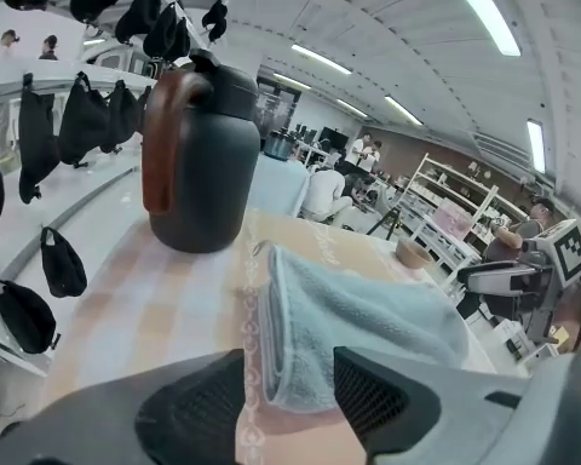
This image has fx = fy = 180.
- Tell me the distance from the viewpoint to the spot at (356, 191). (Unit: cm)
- 410.2 centimetres.
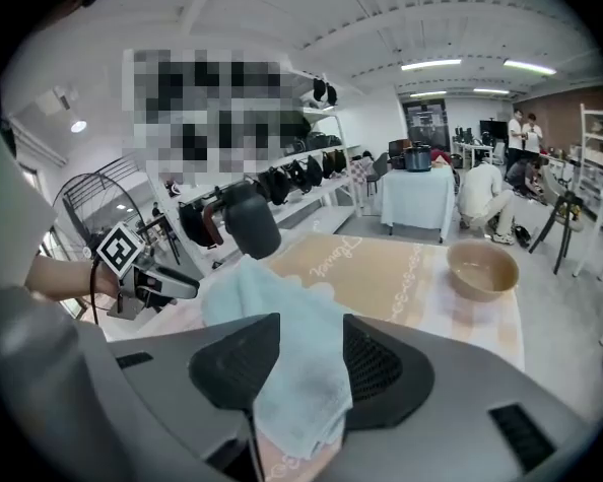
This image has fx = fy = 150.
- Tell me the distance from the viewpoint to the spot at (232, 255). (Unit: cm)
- 90.4 centimetres.
